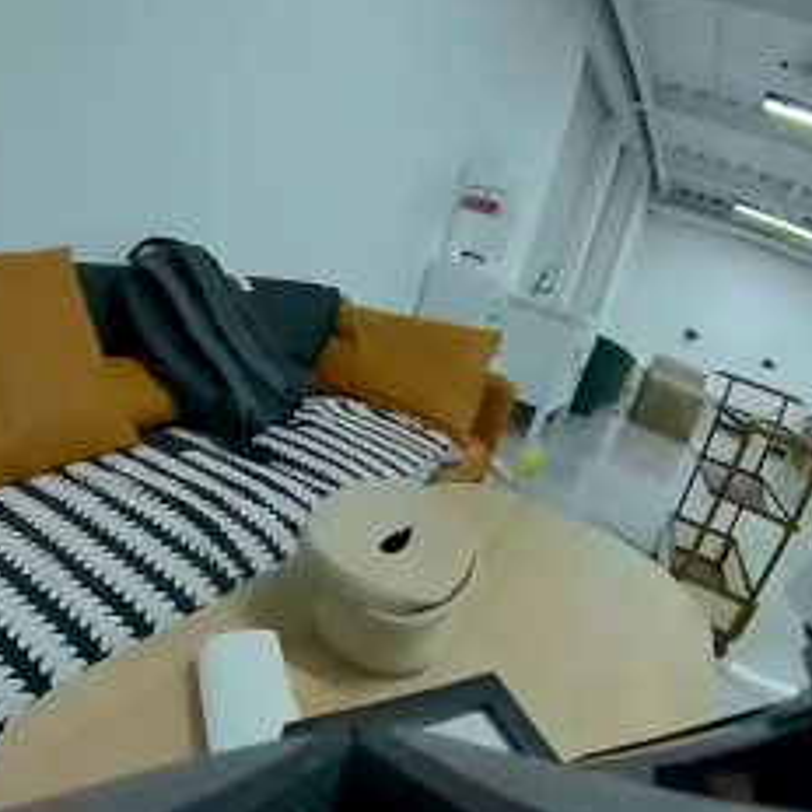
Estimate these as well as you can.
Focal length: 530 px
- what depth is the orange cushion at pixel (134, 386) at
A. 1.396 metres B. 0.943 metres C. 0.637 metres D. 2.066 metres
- B
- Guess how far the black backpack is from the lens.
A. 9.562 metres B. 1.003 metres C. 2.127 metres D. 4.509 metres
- B
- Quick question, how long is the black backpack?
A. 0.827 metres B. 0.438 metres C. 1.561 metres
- B
